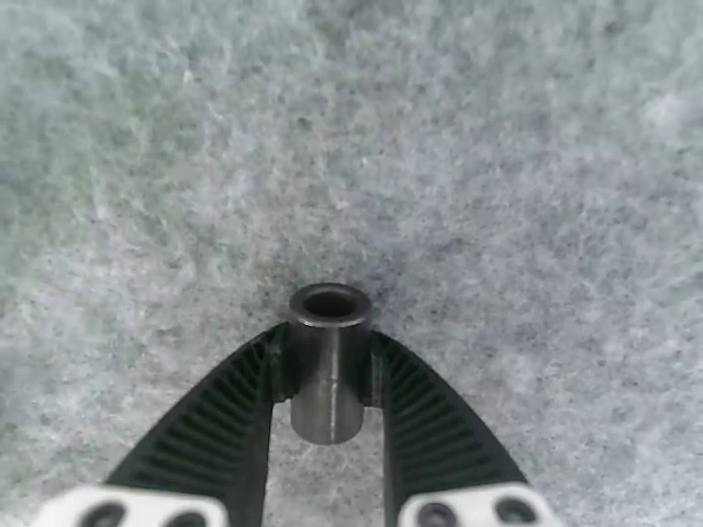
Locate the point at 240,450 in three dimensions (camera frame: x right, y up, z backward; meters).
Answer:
(-0.022, -0.033, -0.087)

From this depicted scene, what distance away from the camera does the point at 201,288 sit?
12.3 centimetres

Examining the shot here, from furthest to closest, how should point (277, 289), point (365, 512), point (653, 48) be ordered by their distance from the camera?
point (365, 512)
point (277, 289)
point (653, 48)

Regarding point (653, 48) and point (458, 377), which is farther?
point (458, 377)

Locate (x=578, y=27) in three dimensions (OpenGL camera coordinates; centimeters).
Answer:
(4.3, 4.7, -10.0)

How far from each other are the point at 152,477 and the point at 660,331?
11.8 cm

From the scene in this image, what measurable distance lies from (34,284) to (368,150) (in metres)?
0.091

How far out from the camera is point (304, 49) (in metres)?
0.103

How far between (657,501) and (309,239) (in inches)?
4.95

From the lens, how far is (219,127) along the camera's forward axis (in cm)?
10.9

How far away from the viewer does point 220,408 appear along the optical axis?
3.79 inches

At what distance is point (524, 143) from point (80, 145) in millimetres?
99

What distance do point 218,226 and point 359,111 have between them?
4.3cm

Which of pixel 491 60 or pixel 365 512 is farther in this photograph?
pixel 365 512

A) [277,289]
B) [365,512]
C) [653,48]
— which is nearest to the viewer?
[653,48]

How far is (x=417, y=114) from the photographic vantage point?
0.106m

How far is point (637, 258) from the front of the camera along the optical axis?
117 mm

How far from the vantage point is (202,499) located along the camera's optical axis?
0.247 ft

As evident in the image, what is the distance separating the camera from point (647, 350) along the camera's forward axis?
12.6 centimetres

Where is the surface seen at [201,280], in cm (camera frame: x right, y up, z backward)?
(-4.0, -0.4, -12.2)

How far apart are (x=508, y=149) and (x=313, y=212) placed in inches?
1.80

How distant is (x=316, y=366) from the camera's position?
10.8 cm

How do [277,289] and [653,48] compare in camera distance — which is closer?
[653,48]
